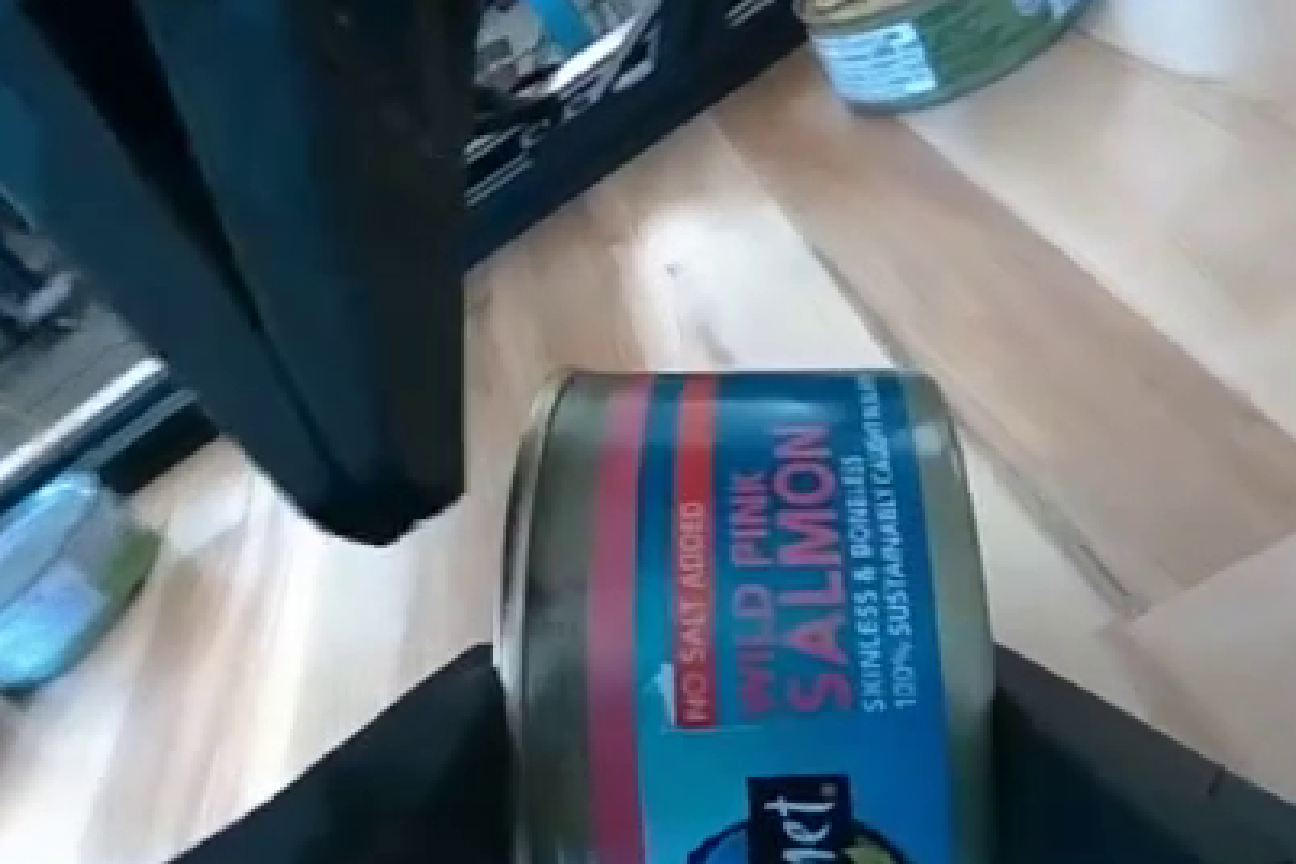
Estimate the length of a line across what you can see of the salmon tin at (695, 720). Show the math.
Real size ≈ 4.2 cm
Opposite edges: (507, 720), (988, 720)
Size in pixels = 988 - 507 = 481 px
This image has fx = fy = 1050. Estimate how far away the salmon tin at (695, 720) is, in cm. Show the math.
Depth = focal length · real size / size in pixels = 1050 · 4.2 / 481 = 9.2 cm
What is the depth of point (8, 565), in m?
0.382
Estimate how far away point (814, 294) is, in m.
0.276
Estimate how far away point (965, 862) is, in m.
0.090
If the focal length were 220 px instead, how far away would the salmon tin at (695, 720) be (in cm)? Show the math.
Depth = focal length · real size / size in pixels = 220 · 4.2 / 481 = 1.9 cm
